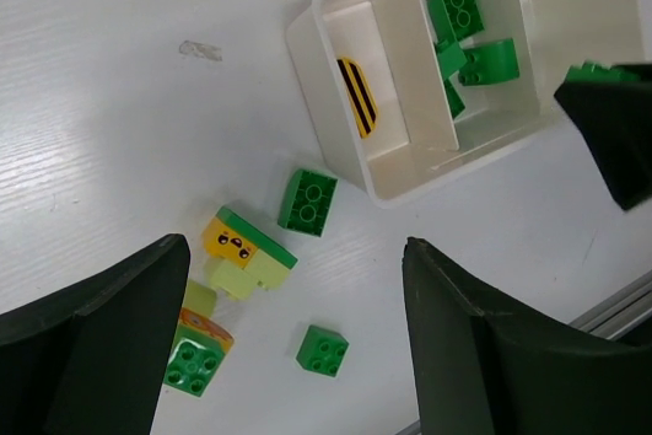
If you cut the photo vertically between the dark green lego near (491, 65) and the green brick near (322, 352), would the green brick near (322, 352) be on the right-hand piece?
no
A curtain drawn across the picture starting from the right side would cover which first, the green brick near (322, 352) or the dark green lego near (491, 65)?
the dark green lego
